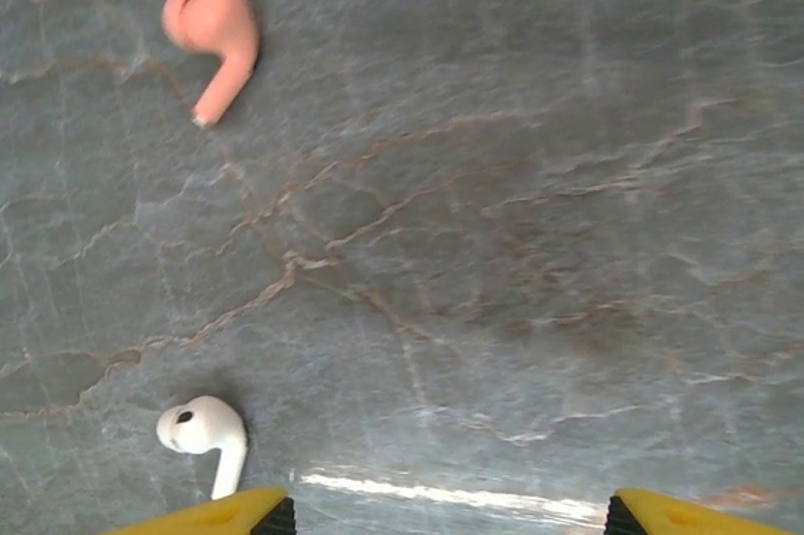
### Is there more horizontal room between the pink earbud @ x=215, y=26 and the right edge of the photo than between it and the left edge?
yes

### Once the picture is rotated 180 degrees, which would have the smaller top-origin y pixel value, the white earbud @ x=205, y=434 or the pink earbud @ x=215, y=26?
the white earbud

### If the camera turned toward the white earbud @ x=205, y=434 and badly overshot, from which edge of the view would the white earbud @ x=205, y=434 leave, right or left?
right

